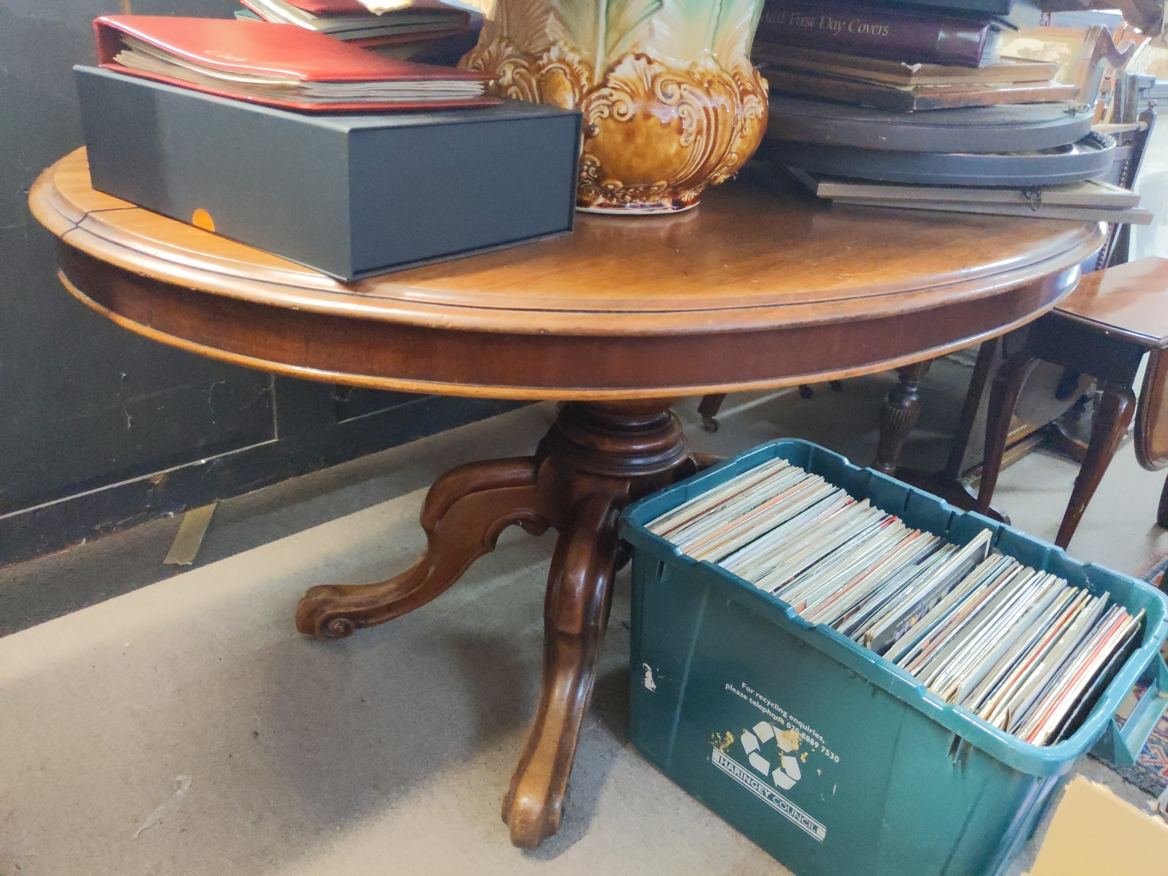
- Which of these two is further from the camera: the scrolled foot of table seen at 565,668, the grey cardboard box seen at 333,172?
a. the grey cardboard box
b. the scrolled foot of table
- b. the scrolled foot of table
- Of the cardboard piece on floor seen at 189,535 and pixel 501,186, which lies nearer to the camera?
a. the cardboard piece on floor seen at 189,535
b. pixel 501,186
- b. pixel 501,186
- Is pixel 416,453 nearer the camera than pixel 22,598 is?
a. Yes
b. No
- b. No
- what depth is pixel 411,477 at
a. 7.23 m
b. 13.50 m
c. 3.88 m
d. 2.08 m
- d. 2.08 m
